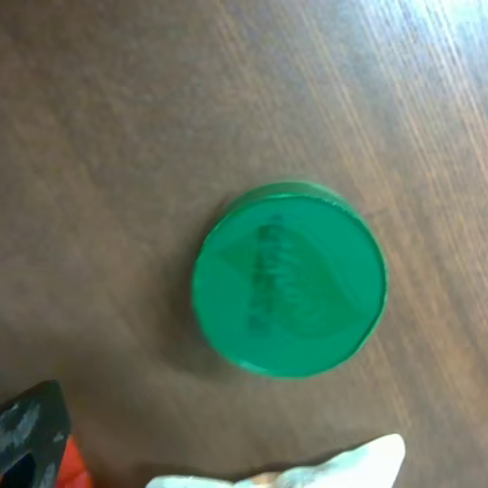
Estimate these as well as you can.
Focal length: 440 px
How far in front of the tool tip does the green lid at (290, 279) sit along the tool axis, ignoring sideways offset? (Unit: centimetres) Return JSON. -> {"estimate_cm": 5.7}
